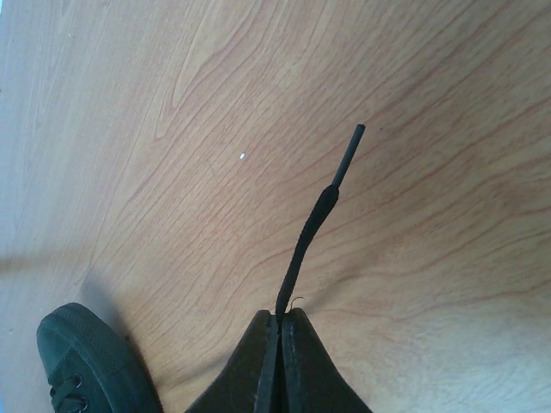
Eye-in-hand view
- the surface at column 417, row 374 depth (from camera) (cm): 12.2
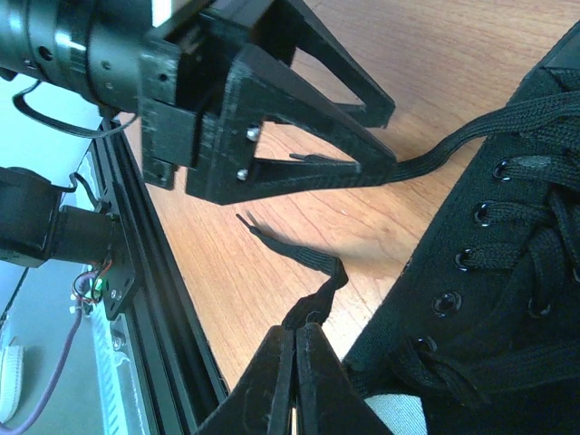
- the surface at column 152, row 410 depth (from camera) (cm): 29.1
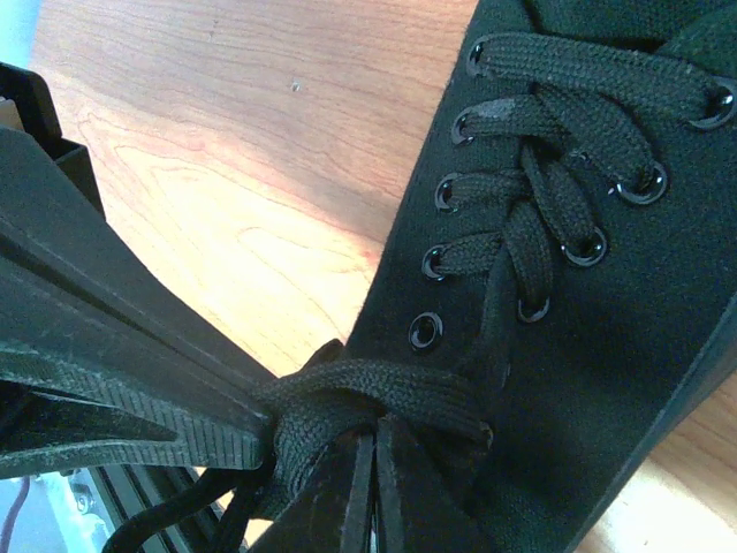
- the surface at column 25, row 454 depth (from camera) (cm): 9.0
